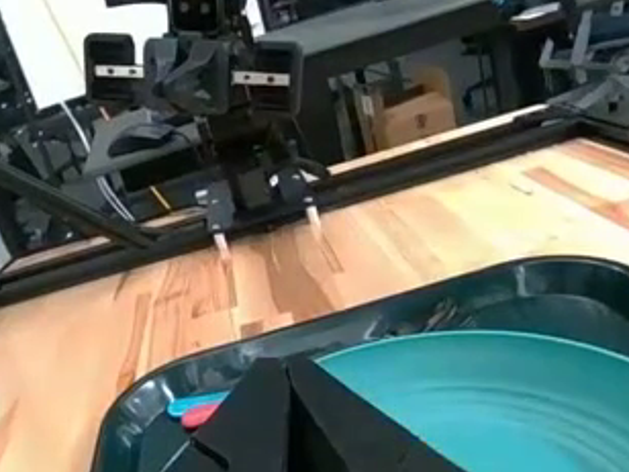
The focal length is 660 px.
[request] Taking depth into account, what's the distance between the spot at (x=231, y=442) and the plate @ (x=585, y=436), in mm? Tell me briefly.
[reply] The spot at (x=231, y=442) and the plate @ (x=585, y=436) sit about 294mm from each other.
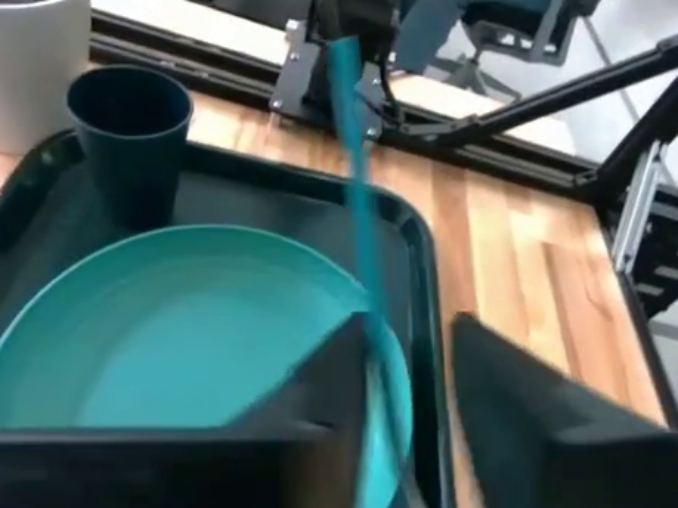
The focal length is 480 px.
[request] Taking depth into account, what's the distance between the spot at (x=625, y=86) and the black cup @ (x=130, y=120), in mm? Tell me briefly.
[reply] The spot at (x=625, y=86) and the black cup @ (x=130, y=120) sit about 462mm from each other.
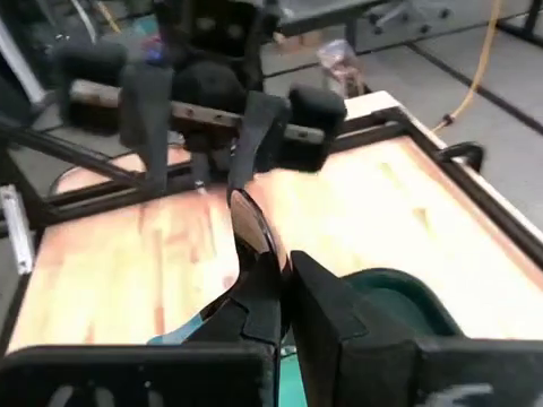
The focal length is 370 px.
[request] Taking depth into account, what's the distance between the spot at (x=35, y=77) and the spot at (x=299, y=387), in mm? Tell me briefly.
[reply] The spot at (x=35, y=77) and the spot at (x=299, y=387) sit about 3674mm from each other.
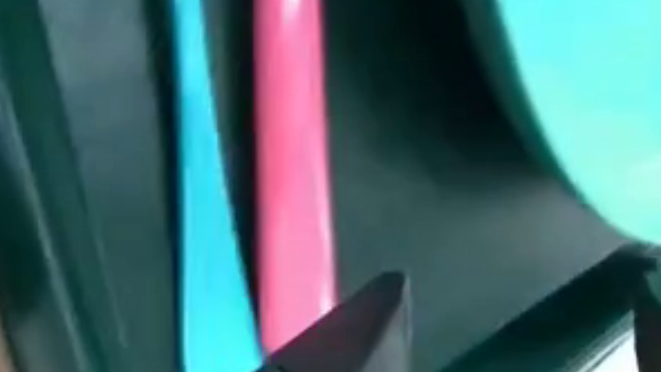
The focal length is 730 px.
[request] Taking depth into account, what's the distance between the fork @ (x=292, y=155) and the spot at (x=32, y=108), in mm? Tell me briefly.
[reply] The fork @ (x=292, y=155) and the spot at (x=32, y=108) sit about 48mm from each other.
